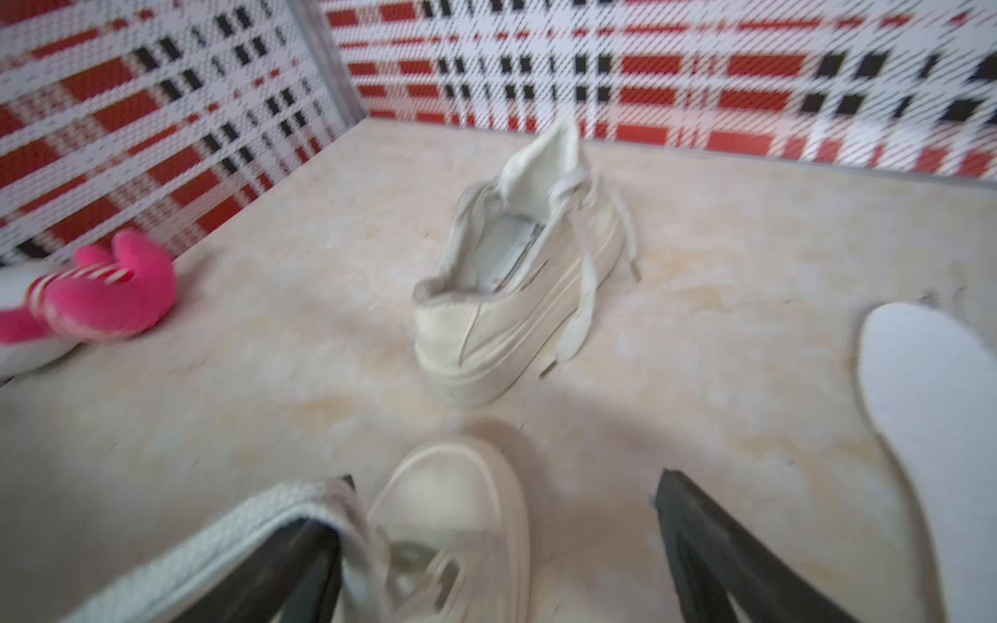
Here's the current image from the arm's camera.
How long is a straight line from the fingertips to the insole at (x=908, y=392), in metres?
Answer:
0.269 metres
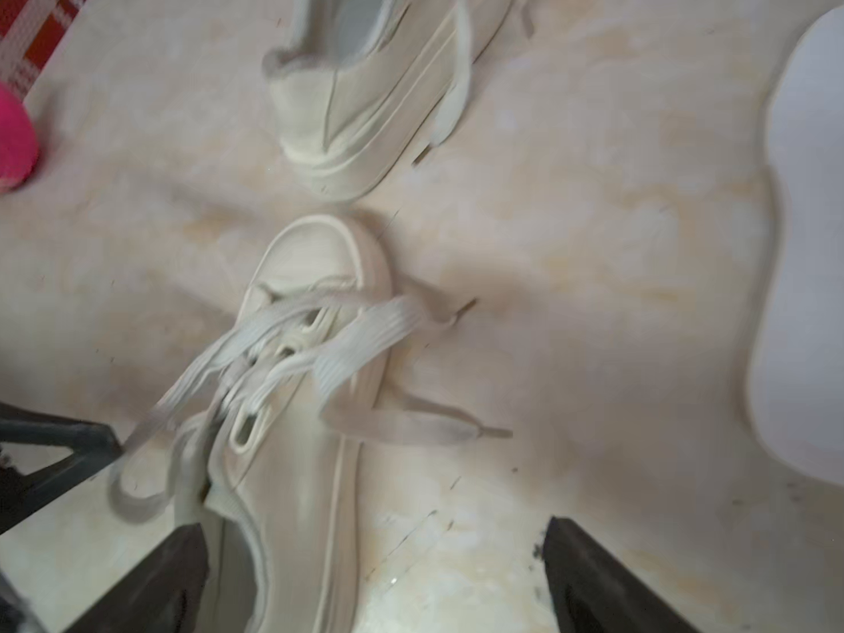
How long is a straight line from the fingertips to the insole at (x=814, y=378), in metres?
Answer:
0.222 metres
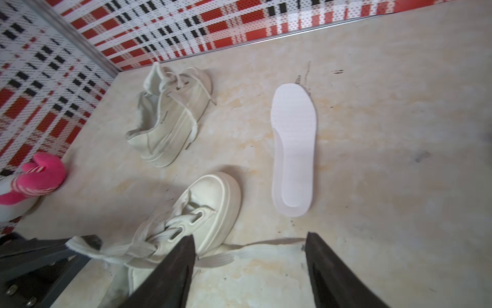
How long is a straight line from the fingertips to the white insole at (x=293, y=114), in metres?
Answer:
0.269 metres
